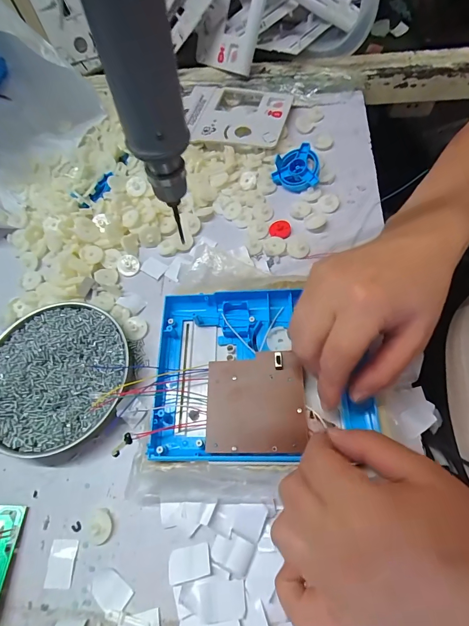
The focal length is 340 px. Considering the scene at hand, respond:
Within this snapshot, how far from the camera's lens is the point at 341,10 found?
492 millimetres

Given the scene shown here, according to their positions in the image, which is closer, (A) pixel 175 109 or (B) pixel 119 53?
(B) pixel 119 53

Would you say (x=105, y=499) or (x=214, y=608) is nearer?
(x=214, y=608)

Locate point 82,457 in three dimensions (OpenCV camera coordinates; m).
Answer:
(-0.128, 0.121, 0.282)

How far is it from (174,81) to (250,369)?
190 mm

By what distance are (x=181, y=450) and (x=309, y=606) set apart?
116 mm

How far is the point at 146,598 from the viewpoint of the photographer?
0.770 ft

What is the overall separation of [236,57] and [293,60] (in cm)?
8.0

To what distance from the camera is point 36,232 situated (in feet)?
1.259

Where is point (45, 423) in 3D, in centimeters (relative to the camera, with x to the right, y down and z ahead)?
(-15.6, 9.1, 27.8)

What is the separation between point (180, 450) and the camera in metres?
0.244

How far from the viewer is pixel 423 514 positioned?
0.150m

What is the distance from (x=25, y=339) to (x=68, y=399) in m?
0.078

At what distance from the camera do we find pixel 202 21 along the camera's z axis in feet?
1.569

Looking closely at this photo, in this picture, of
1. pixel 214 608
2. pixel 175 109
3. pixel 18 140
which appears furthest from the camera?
pixel 18 140

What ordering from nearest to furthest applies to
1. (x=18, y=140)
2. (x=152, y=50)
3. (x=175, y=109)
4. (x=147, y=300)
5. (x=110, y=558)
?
(x=152, y=50) → (x=175, y=109) → (x=110, y=558) → (x=147, y=300) → (x=18, y=140)

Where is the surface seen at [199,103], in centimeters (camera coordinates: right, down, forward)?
(-4.8, -28.7, 46.0)

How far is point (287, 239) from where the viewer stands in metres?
0.360

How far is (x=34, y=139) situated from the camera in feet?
1.489

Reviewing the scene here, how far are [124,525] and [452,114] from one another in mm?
998

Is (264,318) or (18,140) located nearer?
(264,318)

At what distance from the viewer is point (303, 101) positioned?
1.532 ft

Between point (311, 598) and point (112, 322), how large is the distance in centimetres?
24.7
